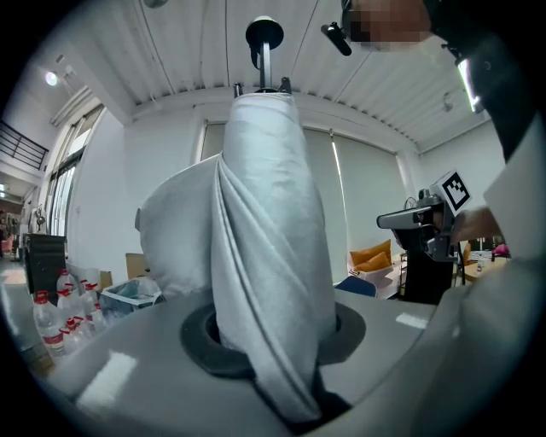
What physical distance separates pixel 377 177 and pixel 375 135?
0.816 metres

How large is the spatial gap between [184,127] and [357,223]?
7.886 feet

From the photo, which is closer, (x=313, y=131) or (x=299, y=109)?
(x=299, y=109)

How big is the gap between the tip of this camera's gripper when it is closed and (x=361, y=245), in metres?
1.848

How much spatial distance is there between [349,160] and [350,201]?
0.647m

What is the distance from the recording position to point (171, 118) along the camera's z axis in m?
1.075

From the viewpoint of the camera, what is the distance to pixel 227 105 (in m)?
1.225

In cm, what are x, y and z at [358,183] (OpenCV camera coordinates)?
(124.1, -50.5, 163.0)

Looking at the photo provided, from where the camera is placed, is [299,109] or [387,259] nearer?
[387,259]

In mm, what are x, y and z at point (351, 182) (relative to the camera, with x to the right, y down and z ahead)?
(1106, -501, 1606)

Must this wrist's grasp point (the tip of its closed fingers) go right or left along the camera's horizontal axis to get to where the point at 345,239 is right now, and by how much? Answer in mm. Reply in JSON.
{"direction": "right", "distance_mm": 908}

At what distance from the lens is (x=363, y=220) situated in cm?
156.1

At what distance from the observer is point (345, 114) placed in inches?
57.52

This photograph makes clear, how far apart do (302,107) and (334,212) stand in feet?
4.737

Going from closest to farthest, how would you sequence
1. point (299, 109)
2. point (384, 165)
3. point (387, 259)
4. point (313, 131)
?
point (387, 259) < point (299, 109) < point (313, 131) < point (384, 165)

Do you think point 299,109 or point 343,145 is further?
point 343,145

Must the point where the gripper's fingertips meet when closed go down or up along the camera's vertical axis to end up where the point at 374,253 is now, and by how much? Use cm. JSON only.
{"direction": "down", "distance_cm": 35.0}

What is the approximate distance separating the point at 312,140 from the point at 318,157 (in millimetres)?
277

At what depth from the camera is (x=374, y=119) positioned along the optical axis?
1558 mm

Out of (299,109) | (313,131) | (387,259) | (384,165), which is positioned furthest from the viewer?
(384,165)

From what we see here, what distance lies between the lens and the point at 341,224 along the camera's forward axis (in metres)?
1.491

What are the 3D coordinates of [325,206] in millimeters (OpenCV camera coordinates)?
(631, -142, 1479)

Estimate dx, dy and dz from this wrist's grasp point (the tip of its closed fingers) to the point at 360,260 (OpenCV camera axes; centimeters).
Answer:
(100.9, 44.6, 117.9)

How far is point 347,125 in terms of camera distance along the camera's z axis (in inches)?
62.17

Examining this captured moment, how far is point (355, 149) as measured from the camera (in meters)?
1.714

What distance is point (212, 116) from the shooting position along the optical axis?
4.232 ft

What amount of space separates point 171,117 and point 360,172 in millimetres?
2668
